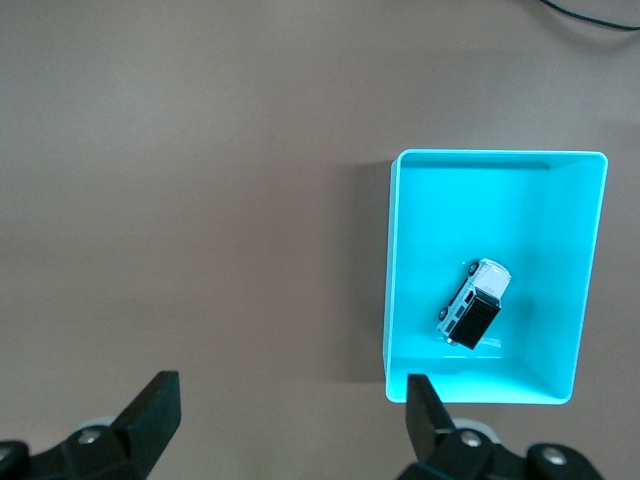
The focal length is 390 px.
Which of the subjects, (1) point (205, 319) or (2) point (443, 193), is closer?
(2) point (443, 193)

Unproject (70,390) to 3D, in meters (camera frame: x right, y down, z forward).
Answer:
(-0.398, 0.235, 0.605)

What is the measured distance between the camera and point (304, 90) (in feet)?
1.704

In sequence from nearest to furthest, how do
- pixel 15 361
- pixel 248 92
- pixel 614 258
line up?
1. pixel 248 92
2. pixel 614 258
3. pixel 15 361

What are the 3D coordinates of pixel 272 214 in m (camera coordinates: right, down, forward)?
(-0.071, -0.038, 0.551)

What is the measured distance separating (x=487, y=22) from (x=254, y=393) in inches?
24.61

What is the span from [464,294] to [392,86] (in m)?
0.303

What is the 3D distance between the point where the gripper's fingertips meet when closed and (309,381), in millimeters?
465

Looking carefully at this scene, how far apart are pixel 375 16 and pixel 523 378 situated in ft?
1.781

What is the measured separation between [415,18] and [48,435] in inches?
32.92

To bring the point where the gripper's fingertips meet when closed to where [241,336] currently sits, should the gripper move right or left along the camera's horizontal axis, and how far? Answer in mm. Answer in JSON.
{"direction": "left", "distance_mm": 112}

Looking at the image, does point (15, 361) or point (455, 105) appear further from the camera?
point (15, 361)

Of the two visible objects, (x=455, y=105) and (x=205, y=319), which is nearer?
(x=455, y=105)

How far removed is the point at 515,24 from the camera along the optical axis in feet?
1.647

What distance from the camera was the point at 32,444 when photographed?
62.2 centimetres

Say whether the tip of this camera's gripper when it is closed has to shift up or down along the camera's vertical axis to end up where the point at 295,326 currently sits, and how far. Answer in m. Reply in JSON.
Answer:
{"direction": "down", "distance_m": 0.068}

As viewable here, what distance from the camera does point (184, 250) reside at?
562mm

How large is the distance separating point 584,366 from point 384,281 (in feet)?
1.121

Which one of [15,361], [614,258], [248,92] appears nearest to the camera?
[248,92]

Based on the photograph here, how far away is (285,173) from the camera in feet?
1.773

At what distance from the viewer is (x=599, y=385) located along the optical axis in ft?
1.959

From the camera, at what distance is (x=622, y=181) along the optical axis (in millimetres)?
538

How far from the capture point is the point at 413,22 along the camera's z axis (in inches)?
19.78

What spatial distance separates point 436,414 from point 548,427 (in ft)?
2.104

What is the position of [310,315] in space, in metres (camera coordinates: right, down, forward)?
(-0.018, 0.111, 0.580)

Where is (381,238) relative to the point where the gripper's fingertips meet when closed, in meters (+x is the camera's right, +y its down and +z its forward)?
(0.096, -0.064, 0.394)

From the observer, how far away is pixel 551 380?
1.728 ft
